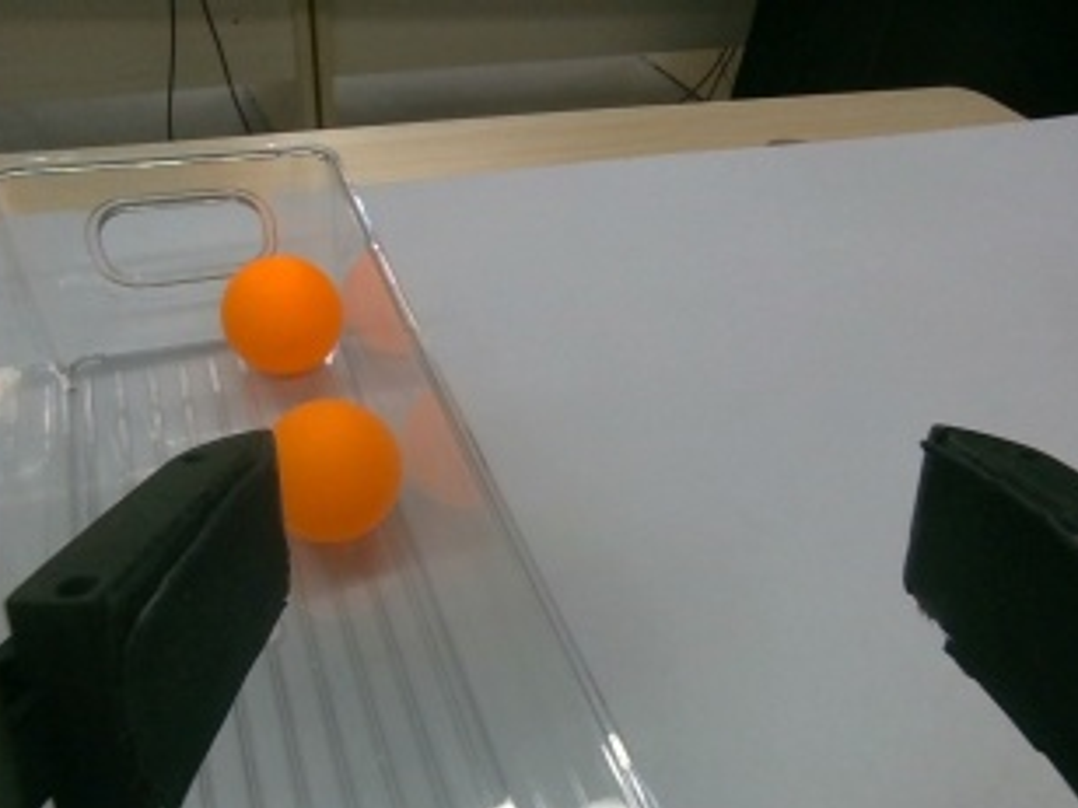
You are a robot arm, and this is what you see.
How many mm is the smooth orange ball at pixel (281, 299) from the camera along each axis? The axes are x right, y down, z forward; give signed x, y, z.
(-78, -39, 246)
